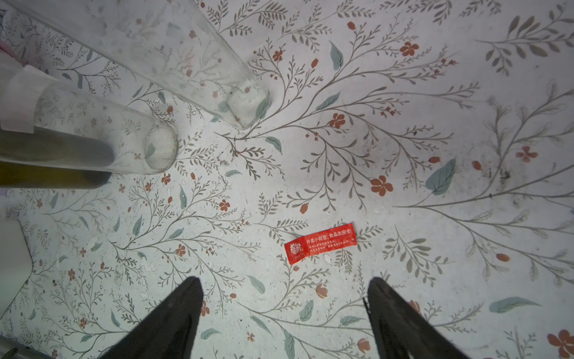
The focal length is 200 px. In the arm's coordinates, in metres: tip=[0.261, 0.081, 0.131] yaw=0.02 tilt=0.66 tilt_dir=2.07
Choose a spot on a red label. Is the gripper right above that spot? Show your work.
Red label: at (335, 238)
Spot straight below the gripper: (326, 241)
Offset right in the image ~ 0.010 m
Offset up in the image ~ 0.004 m
Image right, in the arm's axes = (cos(yaw), sin(yaw)) = (cos(0.02), sin(0.02)) = (1.000, 0.020)
Image up, in the arm's axes = (-sin(yaw), cos(yaw)) = (-0.020, 1.000)
Move = offset right * image right + offset up * image up = 0.010 * (1.000, 0.020) + 0.004 * (-0.020, 1.000) = (0.010, 0.004) m
Goal = tip + move = (0.261, 0.081) + (0.010, 0.004) = (0.271, 0.085) m
Distance to move = sqrt(0.010**2 + 0.004**2) = 0.011 m
Lined up (within 0.02 m)? 0.011 < 0.02, so yes
